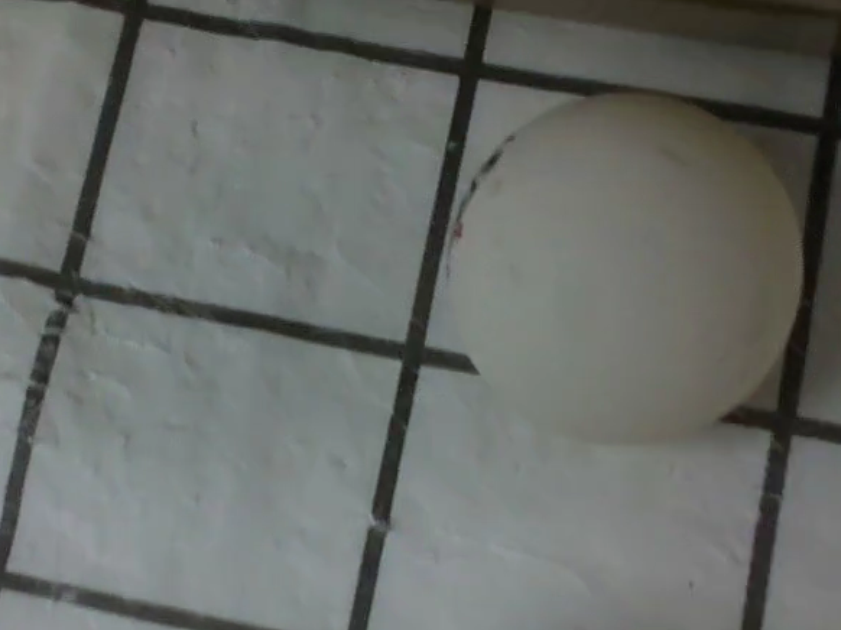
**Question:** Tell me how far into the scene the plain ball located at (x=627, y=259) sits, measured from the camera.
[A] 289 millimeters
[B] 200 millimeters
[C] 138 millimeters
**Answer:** [C] 138 millimeters

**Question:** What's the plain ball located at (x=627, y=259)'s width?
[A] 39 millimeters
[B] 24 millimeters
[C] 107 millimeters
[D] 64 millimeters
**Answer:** [A] 39 millimeters

